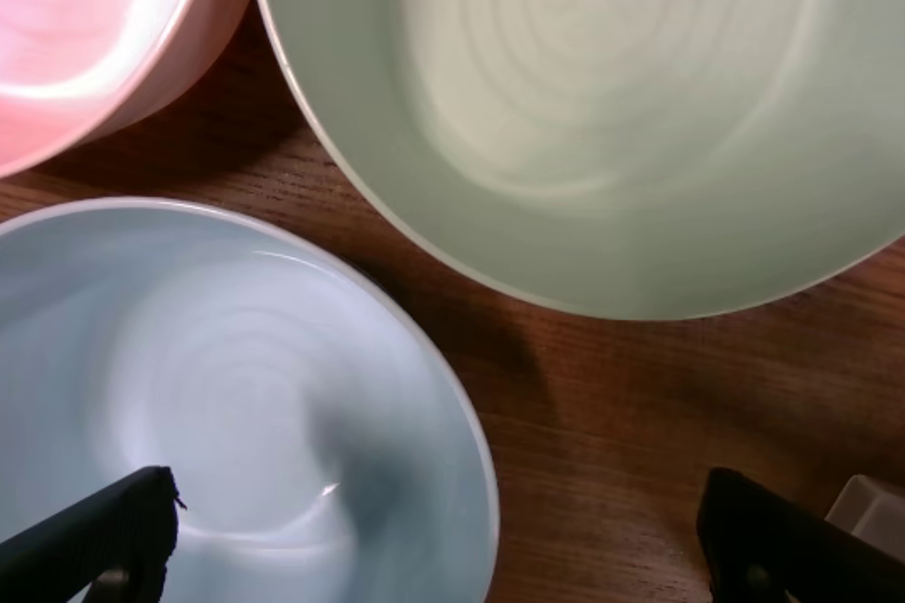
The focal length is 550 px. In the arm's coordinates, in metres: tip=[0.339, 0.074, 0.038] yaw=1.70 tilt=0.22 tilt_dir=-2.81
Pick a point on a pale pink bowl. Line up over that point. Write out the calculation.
Pale pink bowl: pixel (32, 71)
Where the gripper would land: (441, 437)
Error right in the picture ≈ -0.097 m
Error up in the picture ≈ 0.077 m
Picture right, in the arm's axes = (cos(yaw), sin(yaw)) = (cos(1.70), sin(1.70)) = (-0.129, 0.992)
Picture up, in the arm's axes = (-sin(yaw), cos(yaw)) = (-0.992, -0.129)
Move = error right × picture right + error up × picture up = -0.097 × (-0.129, 0.992) + 0.077 × (-0.992, -0.129) = (-0.064, -0.106) m
New position = tip + move = (0.339, 0.074) + (-0.064, -0.106) = (0.275, -0.032) m
Distance to move = √((-0.064)² + (-0.106)²) = 0.124 m
Lined up already (within 0.02 m)? 0.124 ≥ 0.02, so no
